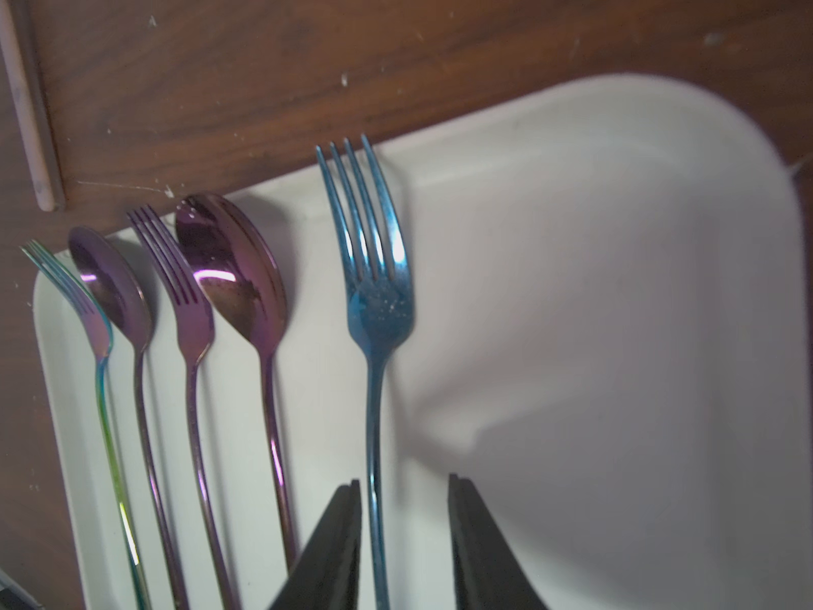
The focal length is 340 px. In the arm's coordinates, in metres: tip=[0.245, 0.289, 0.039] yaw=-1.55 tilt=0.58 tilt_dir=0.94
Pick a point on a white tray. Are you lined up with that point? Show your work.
White tray: pixel (597, 377)
Spot straight below the gripper: (392, 501)
Offset right in the image ≈ 0.048 m
Offset up in the image ≈ 0.035 m
Image right, in the arm's axes = (cos(yaw), sin(yaw)) = (cos(-1.55), sin(-1.55)) = (0.021, -1.000)
Image up, in the arm's axes = (-sin(yaw), cos(yaw)) = (1.000, 0.021)
Move = offset right × image right + offset up × image up = 0.048 × (0.021, -1.000) + 0.035 × (1.000, 0.021) = (0.036, -0.047) m
Target = tip + move = (0.245, 0.289) + (0.036, -0.047) = (0.281, 0.242) m
Distance to move = √(0.036² + (-0.047)²) = 0.059 m
Lined up (within 0.02 m)? 0.059 ≥ 0.02, so no
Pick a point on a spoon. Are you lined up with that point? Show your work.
Spoon: pixel (227, 252)
Spot straight below the gripper: (392, 501)
Offset right in the image ≈ -0.060 m
Offset up in the image ≈ 0.064 m
Image right, in the arm's axes = (cos(yaw), sin(yaw)) = (cos(-1.55), sin(-1.55)) = (0.021, -1.000)
Image up, in the arm's axes = (-sin(yaw), cos(yaw)) = (1.000, 0.021)
Move = offset right × image right + offset up × image up = -0.060 × (0.021, -1.000) + 0.064 × (1.000, 0.021) = (0.063, 0.061) m
Target = tip + move = (0.245, 0.289) + (0.063, 0.061) = (0.308, 0.350) m
Distance to move = √(0.063² + 0.061²) = 0.088 m
Lined up (within 0.02 m)? 0.088 ≥ 0.02, so no
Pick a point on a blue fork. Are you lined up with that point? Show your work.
Blue fork: pixel (373, 255)
Spot straight below the gripper: (392, 501)
Offset right in the image ≈ -0.014 m
Offset up in the image ≈ 0.064 m
Image right, in the arm's axes = (cos(yaw), sin(yaw)) = (cos(-1.55), sin(-1.55)) = (0.021, -1.000)
Image up, in the arm's axes = (-sin(yaw), cos(yaw)) = (1.000, 0.021)
Move = offset right × image right + offset up × image up = -0.014 × (0.021, -1.000) + 0.064 × (1.000, 0.021) = (0.064, 0.015) m
Target = tip + move = (0.245, 0.289) + (0.064, 0.015) = (0.309, 0.304) m
Distance to move = √(0.064² + 0.015²) = 0.066 m
Lined up (within 0.02 m)? 0.066 ≥ 0.02, so no
